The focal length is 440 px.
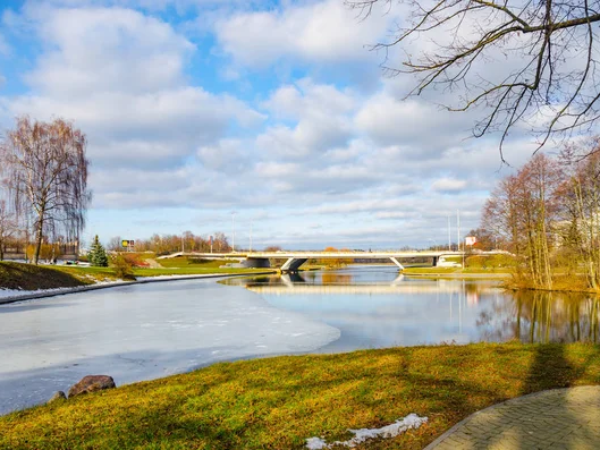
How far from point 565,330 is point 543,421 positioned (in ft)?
42.2

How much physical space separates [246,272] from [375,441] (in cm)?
7498

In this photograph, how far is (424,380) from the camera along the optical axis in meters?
6.61

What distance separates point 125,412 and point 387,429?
3160mm

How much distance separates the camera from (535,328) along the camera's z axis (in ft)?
54.0

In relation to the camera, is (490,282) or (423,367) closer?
(423,367)

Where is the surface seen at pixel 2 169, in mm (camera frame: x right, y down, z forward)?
(-22937, -4282, 33561)

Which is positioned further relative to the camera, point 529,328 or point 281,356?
point 529,328

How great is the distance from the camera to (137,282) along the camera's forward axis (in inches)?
1787

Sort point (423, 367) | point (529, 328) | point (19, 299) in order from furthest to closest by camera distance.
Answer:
point (19, 299) → point (529, 328) → point (423, 367)

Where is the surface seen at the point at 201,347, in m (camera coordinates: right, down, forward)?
(-2.59, 3.21, 11.50)

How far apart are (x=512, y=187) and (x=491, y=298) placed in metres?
9.39

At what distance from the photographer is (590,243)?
28511 millimetres

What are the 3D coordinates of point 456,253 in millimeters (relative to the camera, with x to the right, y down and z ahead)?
(26397, 4802, 75168)

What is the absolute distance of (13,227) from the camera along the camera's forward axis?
137 feet

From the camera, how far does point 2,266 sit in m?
28.3

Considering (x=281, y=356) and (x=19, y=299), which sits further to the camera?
(x=19, y=299)

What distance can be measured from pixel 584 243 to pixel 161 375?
3006cm

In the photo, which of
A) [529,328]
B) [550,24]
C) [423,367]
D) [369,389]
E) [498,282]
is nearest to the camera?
[550,24]

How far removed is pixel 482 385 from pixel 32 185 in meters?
37.1

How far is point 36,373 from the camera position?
8558 mm

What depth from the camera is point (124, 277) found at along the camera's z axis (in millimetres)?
45602

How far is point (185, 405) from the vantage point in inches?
221
